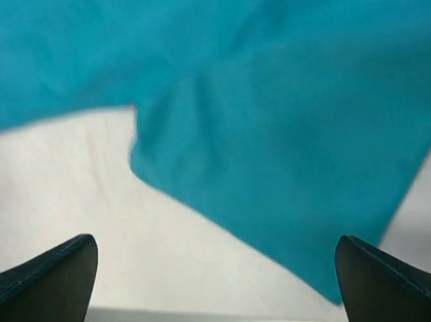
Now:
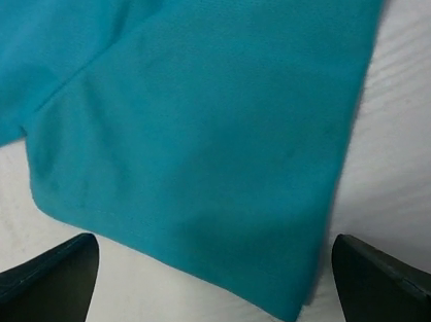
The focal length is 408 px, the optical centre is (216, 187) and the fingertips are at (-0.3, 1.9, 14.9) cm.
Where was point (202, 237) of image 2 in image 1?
[274, 223]
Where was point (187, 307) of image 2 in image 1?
[247, 273]
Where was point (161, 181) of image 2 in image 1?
[249, 172]
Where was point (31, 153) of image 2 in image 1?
[137, 126]
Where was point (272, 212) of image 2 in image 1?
[339, 216]
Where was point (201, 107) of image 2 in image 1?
[297, 123]
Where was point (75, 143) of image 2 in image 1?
[179, 126]
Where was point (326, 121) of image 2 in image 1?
[400, 158]
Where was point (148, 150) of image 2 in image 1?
[243, 146]
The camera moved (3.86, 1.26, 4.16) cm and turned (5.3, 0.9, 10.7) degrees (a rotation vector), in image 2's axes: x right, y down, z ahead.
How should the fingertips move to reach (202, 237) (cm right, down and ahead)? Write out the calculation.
In image 1: (274, 223)
Lens distortion: small
Corrected for the turn = (274, 223) rotated by (-5.3, -0.9, -10.7) degrees = (277, 250)
Disparity in x = 277 - 202 = 75 px
Pixels from centre = 277 - 216 = 61 px
Depth = (focal length * move right - pixels from centre * move ahead) / disparity = (408 * 3.86 - 61 * 4.16) / 75 = (1574.88 - 253.76) / 75 = 1321.12 / 75 = 17.6 cm
Right of the camera = (x - centre x) * depth / focal length = (202 - 216) * 17.6 / 408 = -0.6 cm
Down from the camera = (y - centre y) * depth / focal length = (237 - 187) * 17.6 / 408 = 2.2 cm
From the fingertips = (right, down, depth) - fingertips = (-0.6, 2.2, 17.6) - (-0.3, 1.9, 14.9) = (-0.3, 0.3, 2.7) cm
Between the fingers? no
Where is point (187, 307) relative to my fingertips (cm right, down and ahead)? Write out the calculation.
In image 1: (247, 273)
Lens distortion: small
Corrected for the turn = (247, 273) rotated by (-5.3, -0.9, -10.7) degrees = (261, 306)
Disparity in x = 261 - 187 = 74 px
Pixels from centre = 261 - 216 = 45 px
Depth = (focal length * move right - pixels from centre * move ahead) / disparity = (408 * 3.86 - 45 * 4.16) / 74 = (1574.88 - 187.2) / 74 = 1387.68 / 74 = 18.8 cm
Right of the camera = (x - centre x) * depth / focal length = (187 - 216) * 18.8 / 408 = -1.3 cm
Down from the camera = (y - centre y) * depth / focal length = (307 - 187) * 18.8 / 408 = 5.5 cm
From the fingertips = (right, down, depth) - fingertips = (-1.3, 5.5, 18.8) - (-0.3, 1.9, 14.9) = (-1.0, 3.6, 3.9) cm
Between the fingers? no
